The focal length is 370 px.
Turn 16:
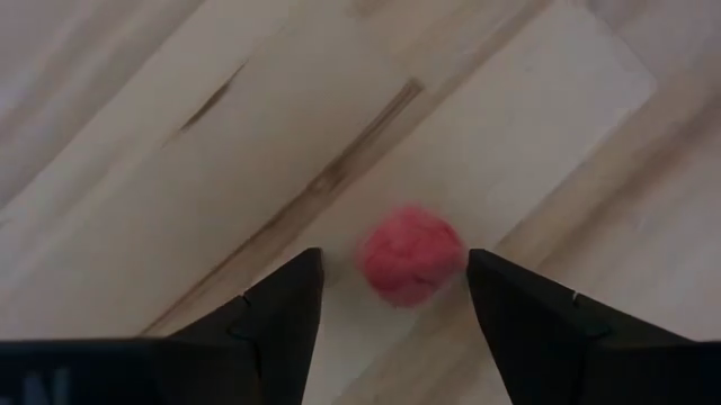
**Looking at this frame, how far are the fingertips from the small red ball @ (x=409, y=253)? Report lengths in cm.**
0.7 cm

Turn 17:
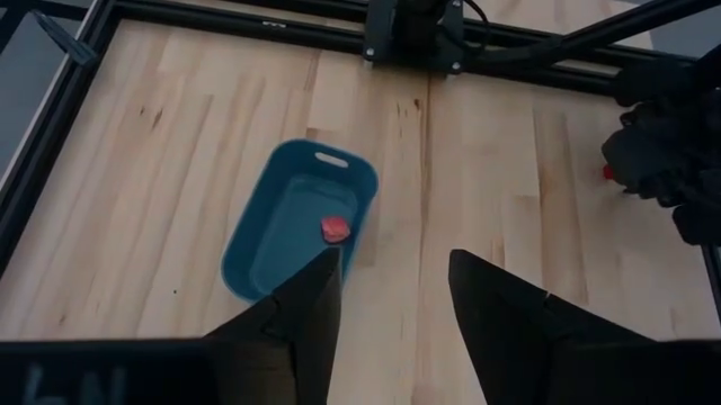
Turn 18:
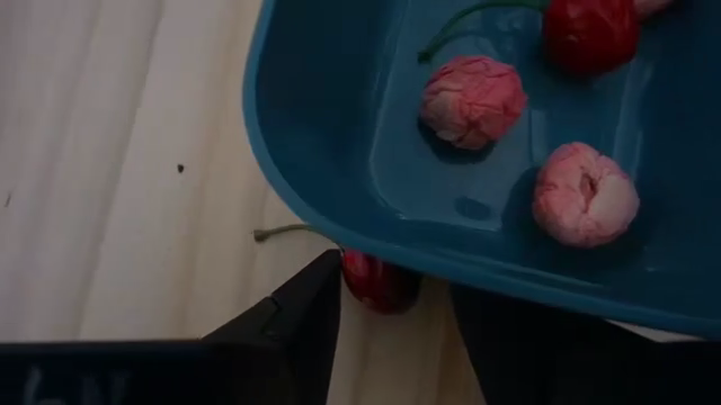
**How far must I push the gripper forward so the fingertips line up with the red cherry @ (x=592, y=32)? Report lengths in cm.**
1.2 cm

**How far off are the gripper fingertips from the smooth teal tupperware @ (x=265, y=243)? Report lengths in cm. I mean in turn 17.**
27.8 cm

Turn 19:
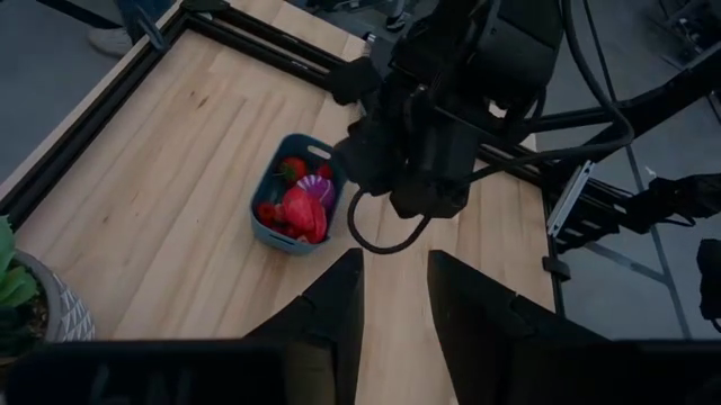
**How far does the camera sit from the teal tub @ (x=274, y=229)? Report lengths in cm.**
45.5 cm

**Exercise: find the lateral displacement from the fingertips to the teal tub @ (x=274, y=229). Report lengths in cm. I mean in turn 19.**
left 12.2 cm

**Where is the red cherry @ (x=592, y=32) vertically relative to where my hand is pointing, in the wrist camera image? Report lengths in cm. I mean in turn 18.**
up 6.6 cm

